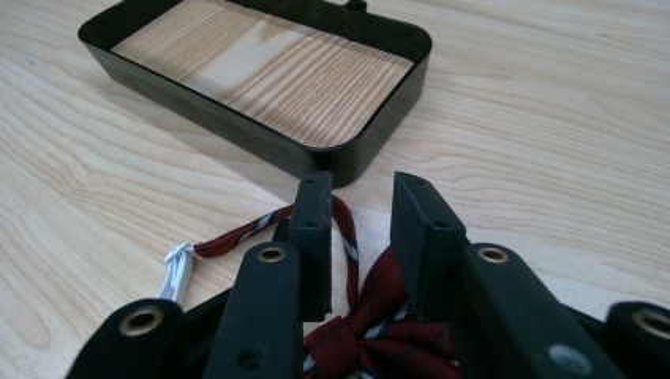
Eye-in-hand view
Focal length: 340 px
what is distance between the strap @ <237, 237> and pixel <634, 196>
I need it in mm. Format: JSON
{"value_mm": 173}
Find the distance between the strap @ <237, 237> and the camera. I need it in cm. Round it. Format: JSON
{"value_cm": 15}
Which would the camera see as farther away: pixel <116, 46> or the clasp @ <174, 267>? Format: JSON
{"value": "pixel <116, 46>"}
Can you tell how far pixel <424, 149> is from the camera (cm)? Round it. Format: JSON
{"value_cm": 17}
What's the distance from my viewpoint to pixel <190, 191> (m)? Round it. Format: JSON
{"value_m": 0.17}
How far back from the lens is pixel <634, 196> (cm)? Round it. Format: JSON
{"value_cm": 15}
